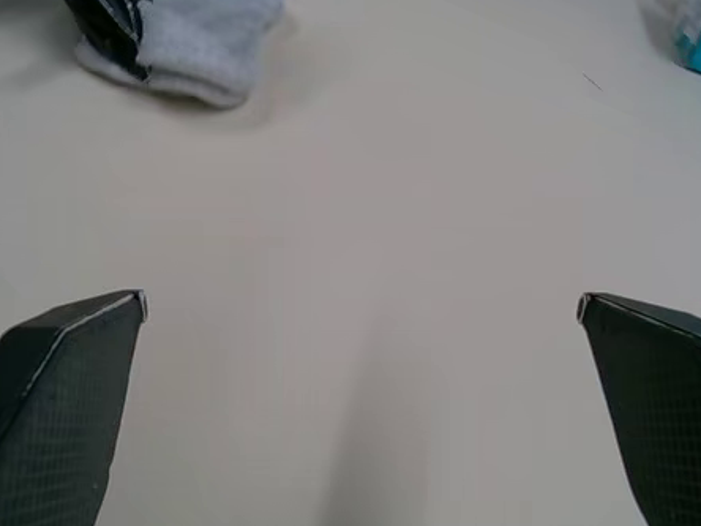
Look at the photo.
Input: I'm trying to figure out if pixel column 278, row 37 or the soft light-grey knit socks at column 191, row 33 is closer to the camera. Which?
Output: soft light-grey knit socks at column 191, row 33
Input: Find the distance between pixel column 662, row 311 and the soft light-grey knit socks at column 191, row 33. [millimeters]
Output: 257
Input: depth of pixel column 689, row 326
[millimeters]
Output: 79
